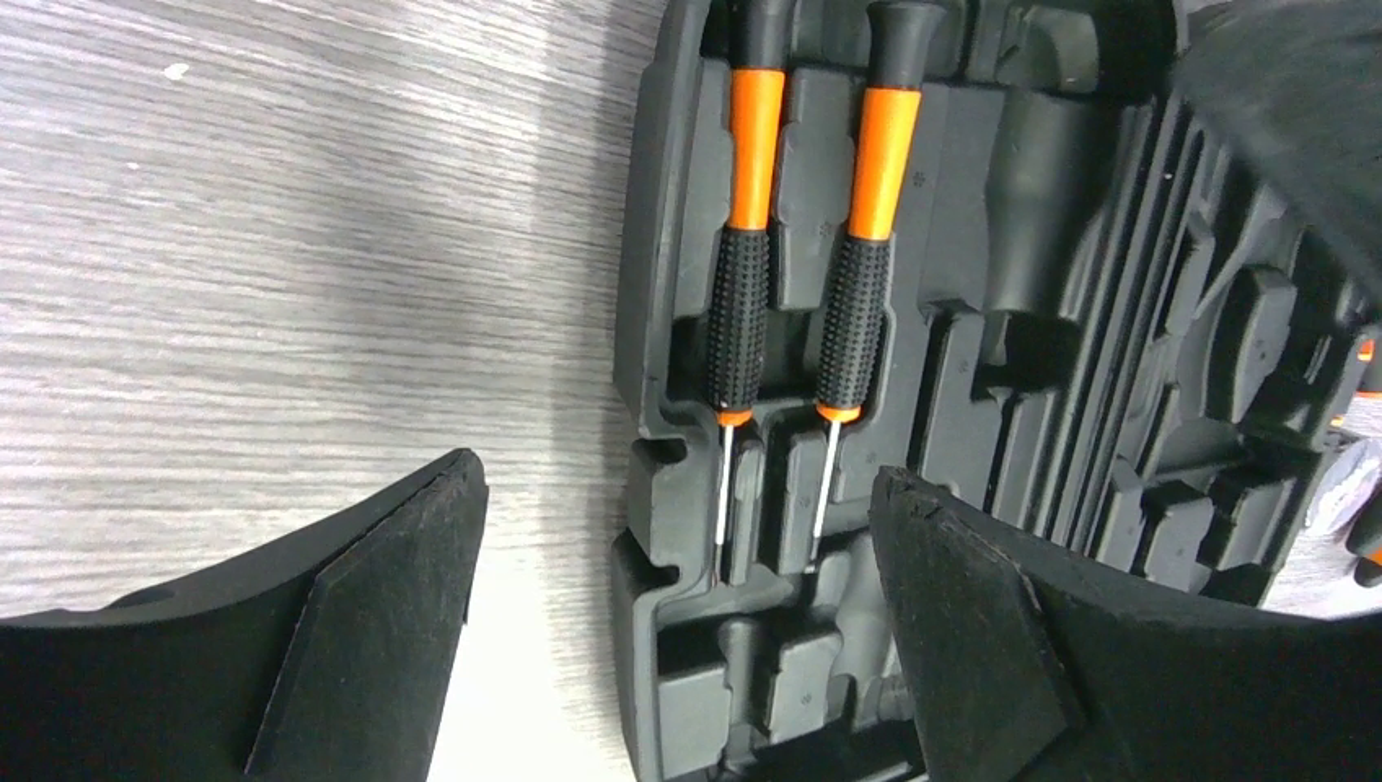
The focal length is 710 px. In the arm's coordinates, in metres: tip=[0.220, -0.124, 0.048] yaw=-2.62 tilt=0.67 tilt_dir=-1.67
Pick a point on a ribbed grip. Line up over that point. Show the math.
Ribbed grip: pixel (856, 289)
Going straight down, the gripper lands at: (662, 465)
Gap right in the picture ≈ 0.049 m
Gap up in the picture ≈ 0.035 m
Picture right, in the arm's axes = (cos(yaw), sin(yaw)) = (cos(-2.62), sin(-2.62)) = (-0.867, -0.498)
Picture up, in the arm's axes = (-sin(yaw), cos(yaw)) = (0.498, -0.867)
Move = gap right × picture right + gap up × picture up = 0.049 × (-0.867, -0.498) + 0.035 × (0.498, -0.867) = (-0.025, -0.055) m
Goal = tip + move = (0.220, -0.124) + (-0.025, -0.055) = (0.195, -0.179) m
Length of the move = √((-0.025)² + (-0.055)²) = 0.060 m
Already lined up (within 0.02 m)? 0.060 ≥ 0.02, so no
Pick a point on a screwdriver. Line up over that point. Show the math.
Screwdriver: pixel (727, 326)
Going straight down, the gripper lands at: (662, 465)
Gap right in the picture ≈ 0.019 m
Gap up in the picture ≈ 0.028 m
Picture right, in the arm's axes = (cos(yaw), sin(yaw)) = (cos(-2.62), sin(-2.62)) = (-0.867, -0.498)
Picture up, in the arm's axes = (-sin(yaw), cos(yaw)) = (0.498, -0.867)
Move = gap right × picture right + gap up × picture up = 0.019 × (-0.867, -0.498) + 0.028 × (0.498, -0.867) = (-0.003, -0.034) m
Goal = tip + move = (0.220, -0.124) + (-0.003, -0.034) = (0.217, -0.158) m
Length of the move = √((-0.003)² + (-0.034)²) = 0.034 m
Already lined up (within 0.02 m)? 0.034 ≥ 0.02, so no
